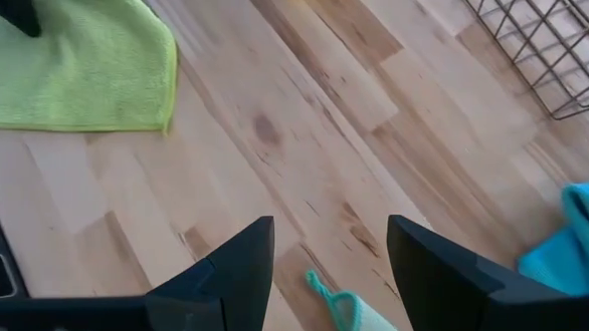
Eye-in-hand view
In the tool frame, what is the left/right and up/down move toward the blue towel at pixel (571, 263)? The gripper should go 18.5 cm right and 9.0 cm down.
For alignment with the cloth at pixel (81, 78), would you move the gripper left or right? Left, that's it.
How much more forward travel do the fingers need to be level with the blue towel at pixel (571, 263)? Still 10.4 cm.
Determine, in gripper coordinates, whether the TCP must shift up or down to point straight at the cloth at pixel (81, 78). In gripper coordinates, the vertical direction toward the cloth at pixel (81, 78) is up.
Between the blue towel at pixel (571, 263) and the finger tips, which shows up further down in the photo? In the photo, the blue towel at pixel (571, 263) appears further down.
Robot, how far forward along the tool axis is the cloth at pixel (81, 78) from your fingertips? 24.5 cm from the fingertips.
